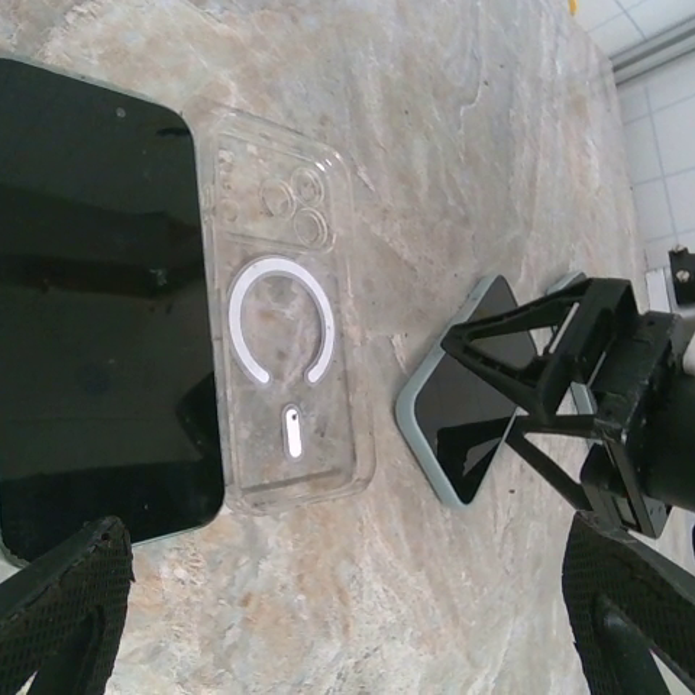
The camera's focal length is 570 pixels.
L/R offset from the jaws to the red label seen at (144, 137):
not in the image
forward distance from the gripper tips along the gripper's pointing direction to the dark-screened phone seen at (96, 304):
3.5 in
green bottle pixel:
green bottle not visible
